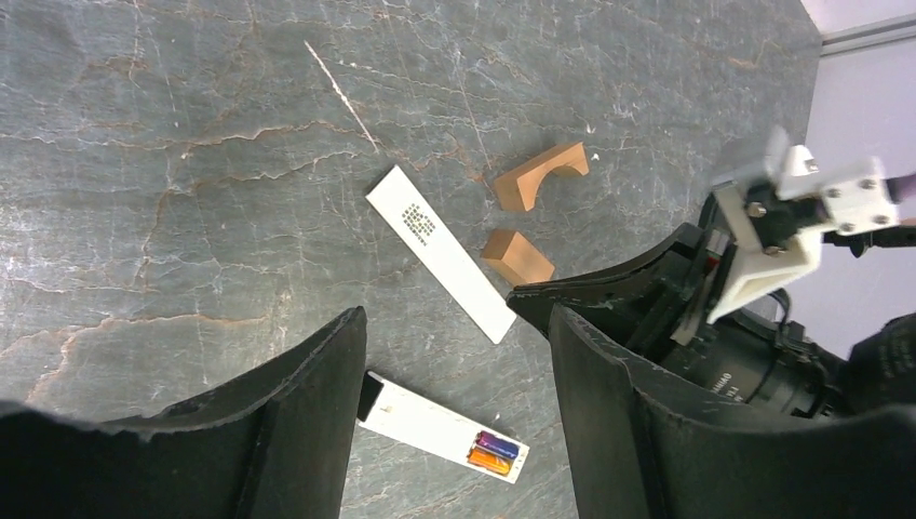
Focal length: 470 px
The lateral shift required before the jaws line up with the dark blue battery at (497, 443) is 1.0 in to the right.
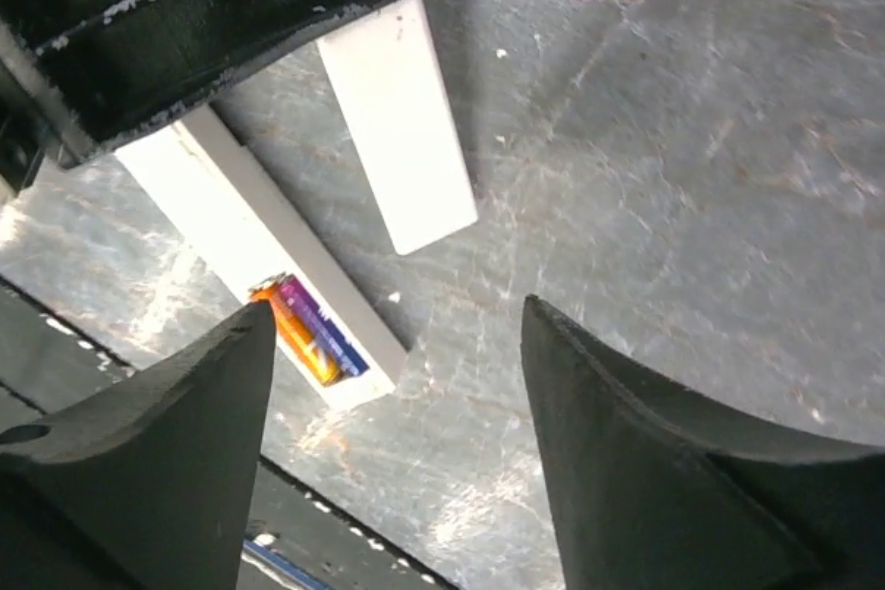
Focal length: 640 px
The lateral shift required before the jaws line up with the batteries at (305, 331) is 1.3 in to the left.
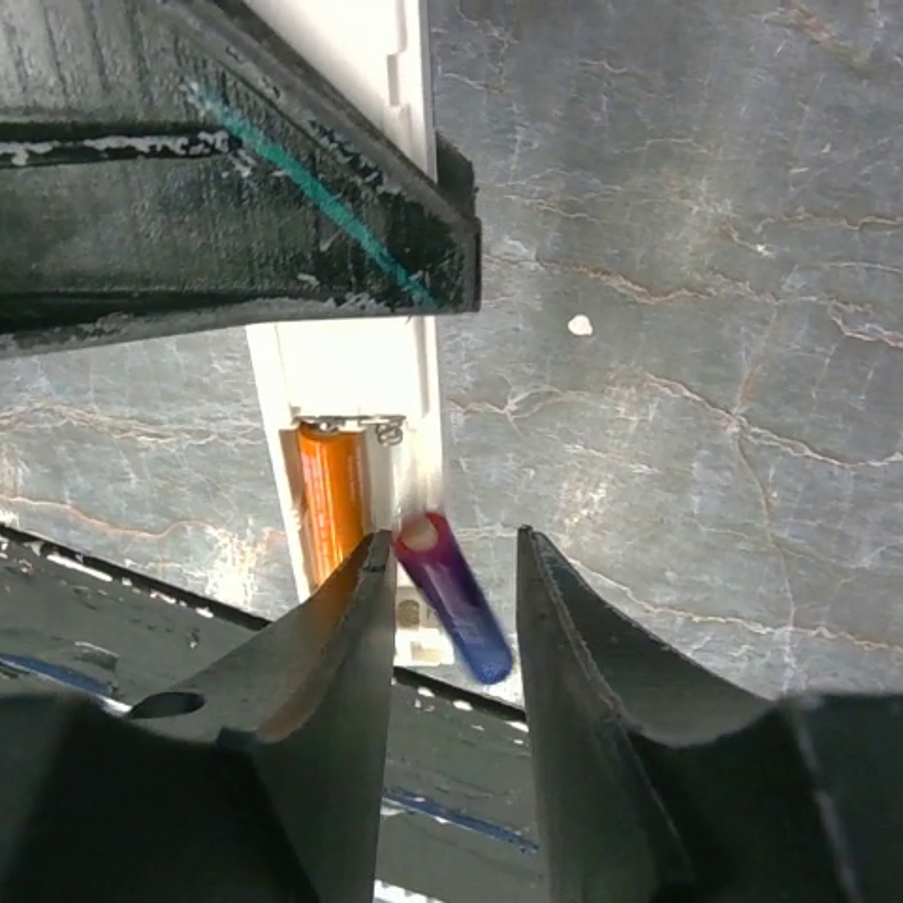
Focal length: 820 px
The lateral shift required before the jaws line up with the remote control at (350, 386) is 0.6 in to the left.
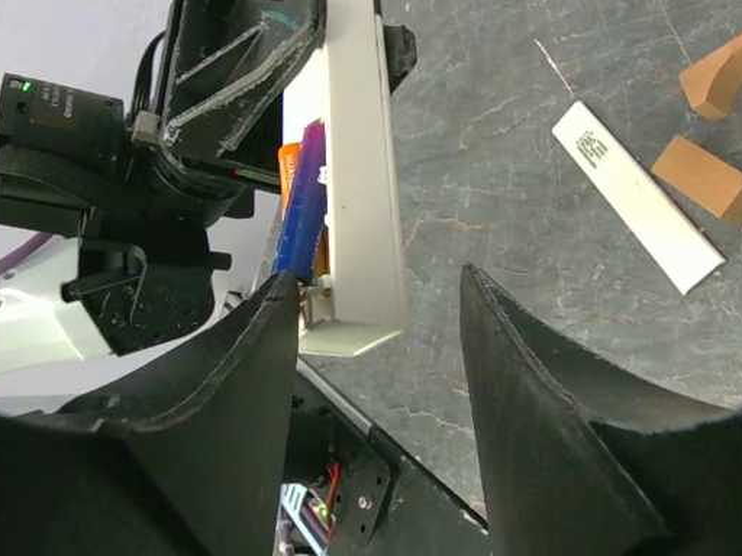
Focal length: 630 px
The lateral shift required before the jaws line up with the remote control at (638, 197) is 6.0 in to the right.
